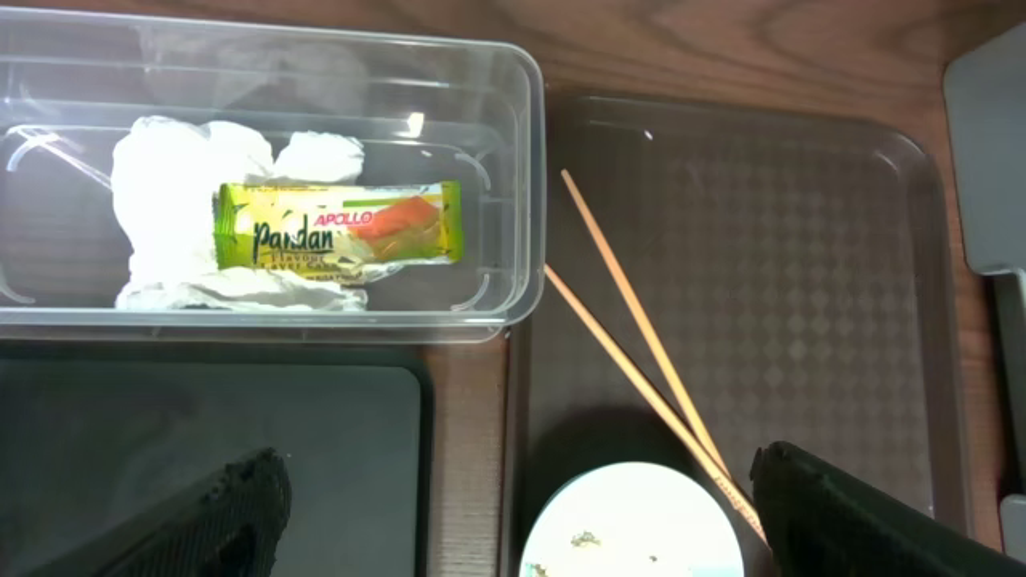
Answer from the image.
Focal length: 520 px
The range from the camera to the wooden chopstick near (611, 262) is 339 millimetres.
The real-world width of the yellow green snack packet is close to 52 millimetres.
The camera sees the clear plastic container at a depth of 280 millimetres.
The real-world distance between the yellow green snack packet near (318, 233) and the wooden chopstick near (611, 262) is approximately 179 millimetres.
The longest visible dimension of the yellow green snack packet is 129 millimetres.
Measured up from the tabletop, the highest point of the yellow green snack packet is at 49 millimetres.
